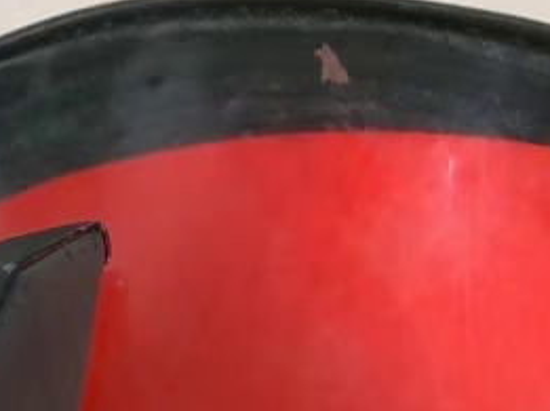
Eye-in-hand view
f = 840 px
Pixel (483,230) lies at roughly 111 millimetres from the camera.
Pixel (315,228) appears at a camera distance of 114 millimetres.
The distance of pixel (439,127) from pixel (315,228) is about 25 millimetres.
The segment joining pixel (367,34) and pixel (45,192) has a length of 54 millimetres.
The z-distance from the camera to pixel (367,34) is 128 millimetres.
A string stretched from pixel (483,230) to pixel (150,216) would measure 46 millimetres.
